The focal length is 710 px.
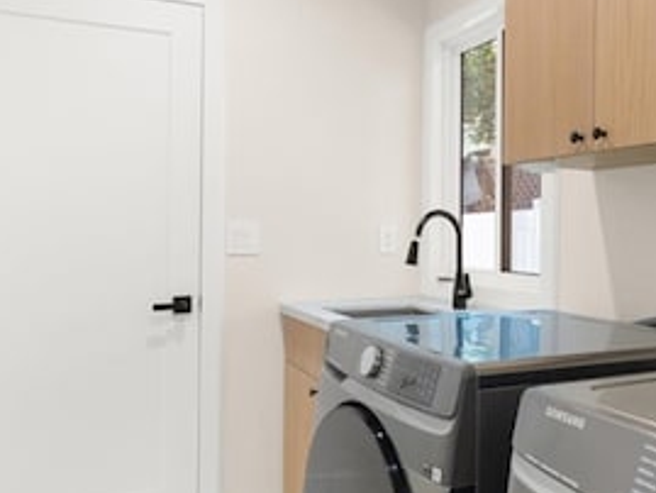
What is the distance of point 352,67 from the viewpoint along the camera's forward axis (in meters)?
3.02

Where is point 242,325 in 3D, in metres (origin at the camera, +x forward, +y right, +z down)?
(2.89, -0.32, 0.31)

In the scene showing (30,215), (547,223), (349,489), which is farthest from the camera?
(30,215)

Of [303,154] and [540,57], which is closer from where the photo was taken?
[540,57]

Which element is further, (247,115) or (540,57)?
(247,115)

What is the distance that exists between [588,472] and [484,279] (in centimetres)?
192

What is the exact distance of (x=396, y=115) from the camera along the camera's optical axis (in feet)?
10.2

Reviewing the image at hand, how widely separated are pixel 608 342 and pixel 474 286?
55.0 inches

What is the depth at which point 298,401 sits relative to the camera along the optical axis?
2.77m

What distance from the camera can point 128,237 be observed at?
275 centimetres

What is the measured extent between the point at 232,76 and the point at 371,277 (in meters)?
1.00

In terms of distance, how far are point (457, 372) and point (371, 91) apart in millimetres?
2097

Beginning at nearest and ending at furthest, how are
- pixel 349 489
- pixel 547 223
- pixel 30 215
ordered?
pixel 349 489
pixel 547 223
pixel 30 215

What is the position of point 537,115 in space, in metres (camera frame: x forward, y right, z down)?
(1.63, 0.51, -0.31)

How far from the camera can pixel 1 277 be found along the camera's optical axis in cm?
263

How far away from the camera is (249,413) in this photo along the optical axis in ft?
9.56

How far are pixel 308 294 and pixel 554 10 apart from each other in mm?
1714

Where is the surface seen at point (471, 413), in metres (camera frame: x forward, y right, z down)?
(1.14, 0.24, 0.27)

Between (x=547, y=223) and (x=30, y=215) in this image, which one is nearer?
(x=547, y=223)

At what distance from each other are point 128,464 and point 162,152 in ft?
3.81

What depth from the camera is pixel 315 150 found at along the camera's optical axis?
2.98 metres

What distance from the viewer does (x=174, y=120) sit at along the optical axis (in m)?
2.79

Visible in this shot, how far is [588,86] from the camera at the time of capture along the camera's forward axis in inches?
57.3
